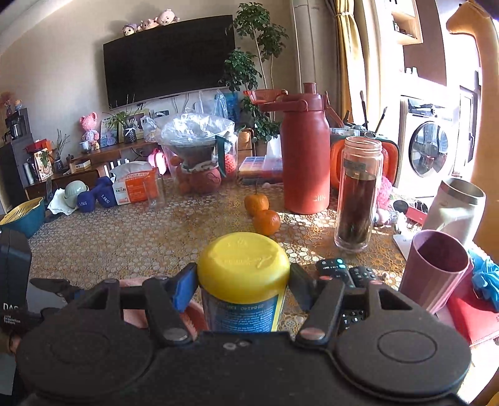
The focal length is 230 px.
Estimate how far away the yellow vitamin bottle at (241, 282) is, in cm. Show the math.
True size ≈ 4.7 cm
Edges: (199, 282), (287, 282)
Size in the image = 287 − 199 = 88 px
Depth = focal length × true size / size in the image = 230 × 4.7 / 88 = 12.3 cm
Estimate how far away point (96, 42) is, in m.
1.462
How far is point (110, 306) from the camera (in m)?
0.063
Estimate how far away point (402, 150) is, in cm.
142.6
